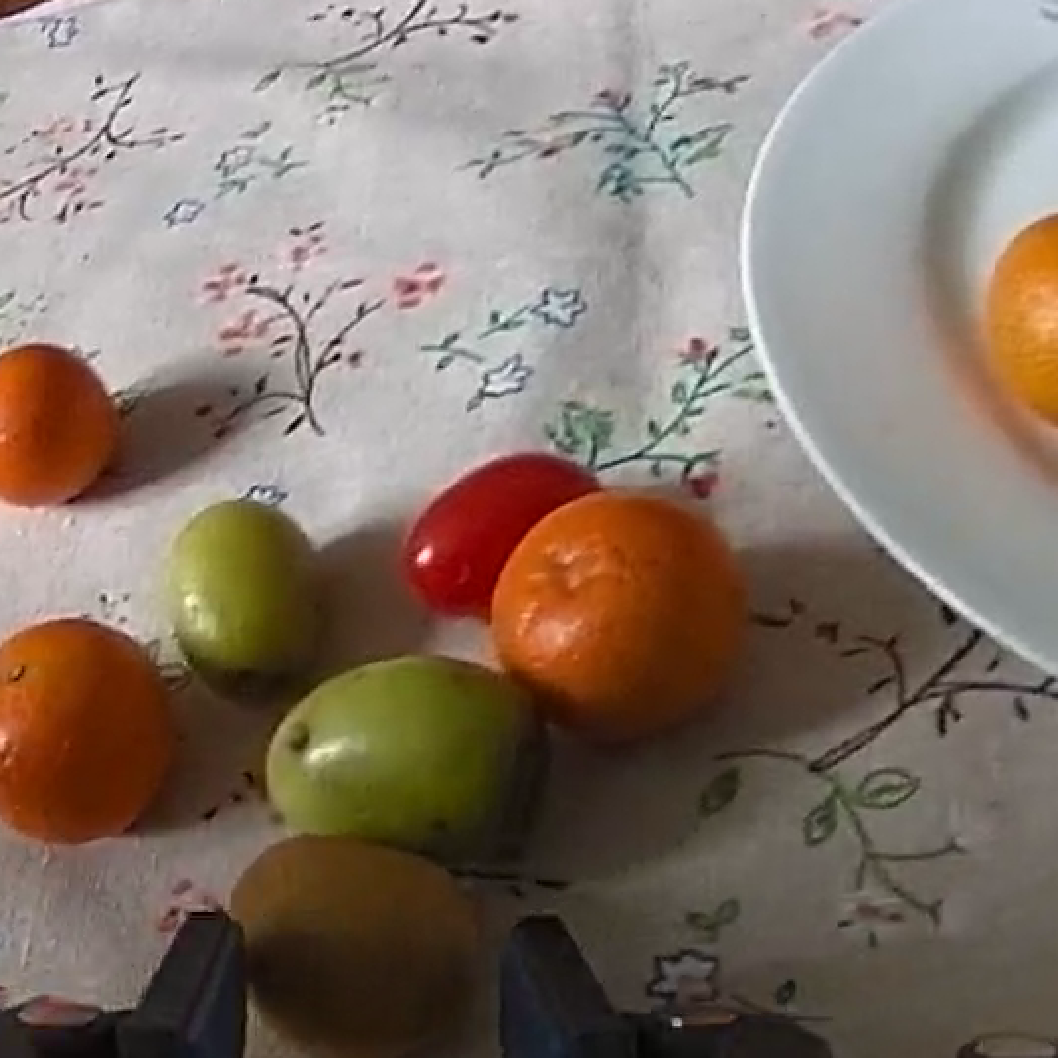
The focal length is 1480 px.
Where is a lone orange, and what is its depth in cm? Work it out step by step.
Pixel: (38, 424)
Opposite edges: (36, 343), (36, 507)
Size in the image = 507 − 343 = 164 px
Real size ≈ 2.9 cm
Depth = focal length × real size / size in the image = 1480 × 2.9 / 164 = 26.2 cm
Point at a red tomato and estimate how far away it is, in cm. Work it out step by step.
Pixel: (493, 532)
Opposite edges: (420, 603), (548, 455)
Size in the image = √((548 − 420)² + (603 − 455)²) = 196 px
Real size ≈ 2.9 cm
Depth = focal length × real size / size in the image = 1480 × 2.9 / 196 = 21.9 cm
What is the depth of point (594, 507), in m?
0.19
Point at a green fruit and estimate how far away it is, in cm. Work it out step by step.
Pixel: (408, 760)
Opposite edges: (280, 725), (537, 781)
Size in the image = √((537 − 280)² + (781 − 725)²) = 263 px
Real size ≈ 3.4 cm
Depth = focal length × real size / size in the image = 1480 × 3.4 / 263 = 19.1 cm
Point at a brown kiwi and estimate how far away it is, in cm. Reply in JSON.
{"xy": [358, 948], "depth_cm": 16.7}
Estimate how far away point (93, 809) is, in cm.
20.6
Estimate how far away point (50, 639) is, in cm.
21.0
